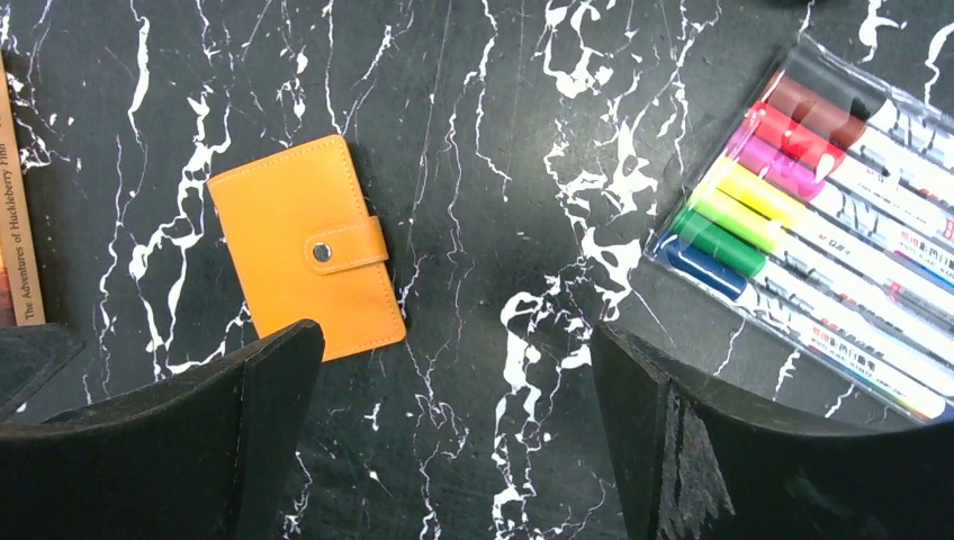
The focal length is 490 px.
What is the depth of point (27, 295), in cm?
28.0
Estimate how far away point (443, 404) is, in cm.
25.3
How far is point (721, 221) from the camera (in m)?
0.20
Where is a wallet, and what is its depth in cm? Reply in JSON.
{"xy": [299, 227], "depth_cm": 23.6}
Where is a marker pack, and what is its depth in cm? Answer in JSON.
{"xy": [806, 235], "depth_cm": 19.7}
